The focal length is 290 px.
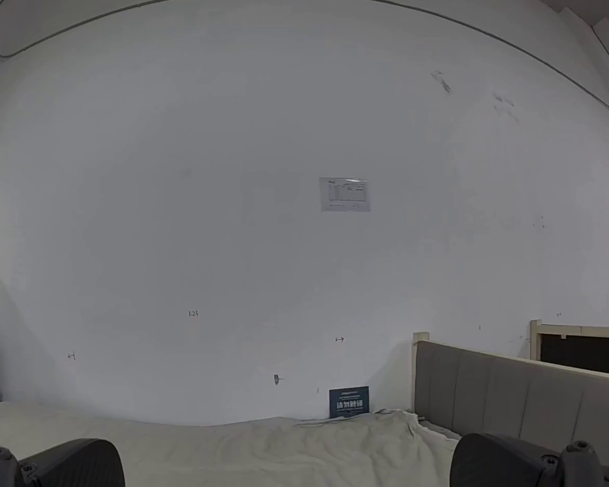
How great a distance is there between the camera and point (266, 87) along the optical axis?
1414mm

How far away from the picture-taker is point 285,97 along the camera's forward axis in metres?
1.411

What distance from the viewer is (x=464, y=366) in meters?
0.759

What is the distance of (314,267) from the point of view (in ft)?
4.071

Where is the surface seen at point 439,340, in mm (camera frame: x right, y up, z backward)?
(639, -434, -1238)

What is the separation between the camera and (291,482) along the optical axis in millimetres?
574

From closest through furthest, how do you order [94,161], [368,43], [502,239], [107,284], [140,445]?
[140,445] → [107,284] → [94,161] → [502,239] → [368,43]

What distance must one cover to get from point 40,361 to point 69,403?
0.269m

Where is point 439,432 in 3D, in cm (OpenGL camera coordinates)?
(44.8, -58.9, -74.9)

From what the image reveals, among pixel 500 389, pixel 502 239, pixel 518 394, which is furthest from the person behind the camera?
pixel 502 239

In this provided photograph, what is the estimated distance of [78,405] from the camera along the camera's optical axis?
96.0 cm

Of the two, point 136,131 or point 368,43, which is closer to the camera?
point 136,131

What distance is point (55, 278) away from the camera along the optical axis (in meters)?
1.081

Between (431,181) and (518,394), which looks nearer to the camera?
(518,394)

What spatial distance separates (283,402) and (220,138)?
4.027ft

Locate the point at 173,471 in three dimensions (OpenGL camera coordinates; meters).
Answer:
(-0.368, -0.620, -0.588)

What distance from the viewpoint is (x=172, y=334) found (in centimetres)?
110.5

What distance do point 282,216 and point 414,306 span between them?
71.5 cm

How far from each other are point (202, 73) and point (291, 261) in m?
1.150

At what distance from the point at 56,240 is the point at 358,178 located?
4.956ft

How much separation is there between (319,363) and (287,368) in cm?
13.5

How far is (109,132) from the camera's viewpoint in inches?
49.89

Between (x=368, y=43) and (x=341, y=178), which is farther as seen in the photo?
(x=368, y=43)
